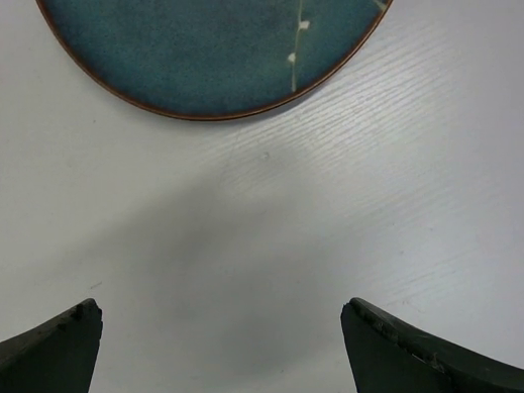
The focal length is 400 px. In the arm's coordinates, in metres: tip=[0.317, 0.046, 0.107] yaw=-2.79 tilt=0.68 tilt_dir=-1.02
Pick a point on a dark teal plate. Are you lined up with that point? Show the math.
Dark teal plate: at (192, 60)
Where the gripper would land, going straight down: (248, 248)
Offset right in the image ≈ -0.031 m
Offset up in the image ≈ 0.115 m
Image right, in the arm's axes = (cos(yaw), sin(yaw)) = (cos(-2.79), sin(-2.79)) = (-0.939, -0.344)
Image up, in the arm's axes = (-sin(yaw), cos(yaw)) = (0.344, -0.939)
Move = offset right × image right + offset up × image up = -0.031 × (-0.939, -0.344) + 0.115 × (0.344, -0.939) = (0.069, -0.097) m
New position = tip + move = (0.317, 0.046) + (0.069, -0.097) = (0.386, -0.051) m
Distance to move = √(0.069² + (-0.097)²) = 0.119 m
Lined up (within 0.02 m)? 0.119 ≥ 0.02, so no
